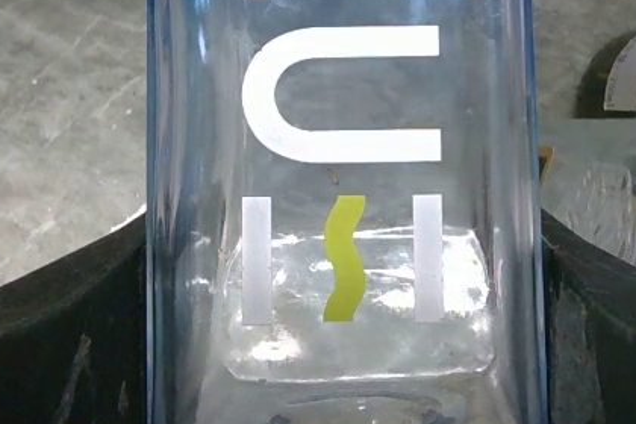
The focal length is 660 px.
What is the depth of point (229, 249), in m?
0.092
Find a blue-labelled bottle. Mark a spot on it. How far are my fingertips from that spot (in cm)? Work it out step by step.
Where the fingertips would meet: pixel (362, 203), depth ≈ 14.9 cm
Blue-labelled bottle: pixel (346, 335), depth ≈ 9.0 cm
Forward = object depth - fingertip depth = 9.0 - 14.9 = -5.9 cm
Right of the fingertips ≈ 0.0 cm
Down from the fingertips ≈ 1.1 cm
Straight-line distance = √(forward² + right² + down²) = √((-5.9)² + 0.0² + 1.1²) = 6.0 cm
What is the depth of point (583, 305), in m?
0.082
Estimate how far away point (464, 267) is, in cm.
9.3
